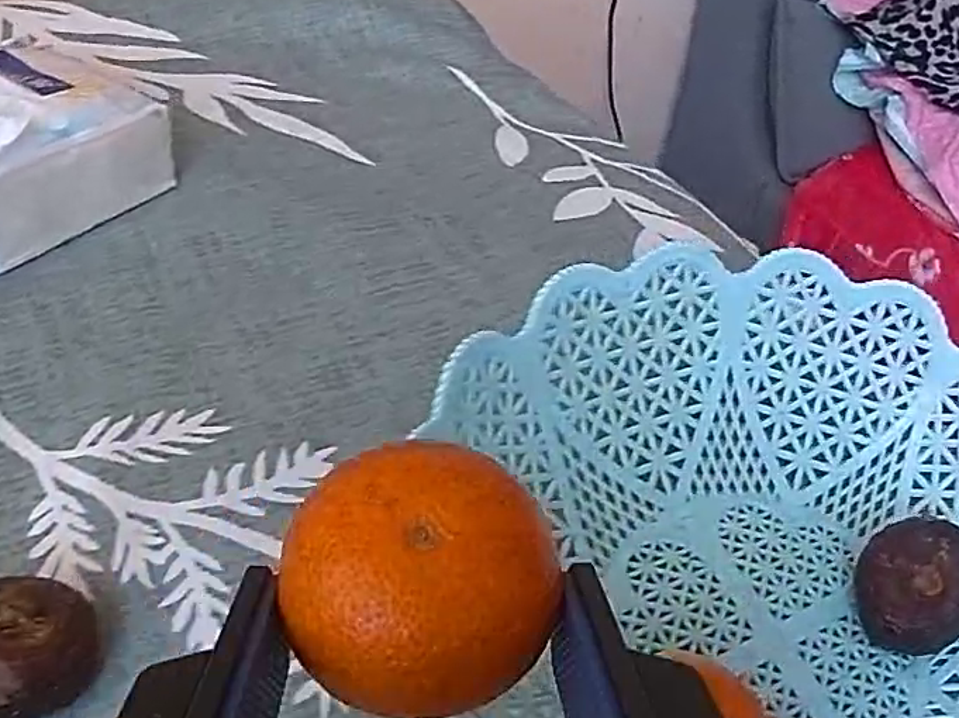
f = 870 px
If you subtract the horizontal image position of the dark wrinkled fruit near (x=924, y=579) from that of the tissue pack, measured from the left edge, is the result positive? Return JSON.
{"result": "no"}
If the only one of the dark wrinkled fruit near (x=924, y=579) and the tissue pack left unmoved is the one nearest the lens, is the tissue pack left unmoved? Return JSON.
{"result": "no"}
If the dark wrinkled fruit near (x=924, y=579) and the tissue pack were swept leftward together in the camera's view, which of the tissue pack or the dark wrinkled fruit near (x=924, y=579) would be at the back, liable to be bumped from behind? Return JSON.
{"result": "the dark wrinkled fruit"}
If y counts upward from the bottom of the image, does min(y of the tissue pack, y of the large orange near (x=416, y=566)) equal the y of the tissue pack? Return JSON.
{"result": "no"}
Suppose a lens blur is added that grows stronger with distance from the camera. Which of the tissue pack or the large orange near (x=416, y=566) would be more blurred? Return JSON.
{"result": "the tissue pack"}
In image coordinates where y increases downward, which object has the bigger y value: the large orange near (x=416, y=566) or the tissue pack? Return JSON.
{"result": "the large orange"}
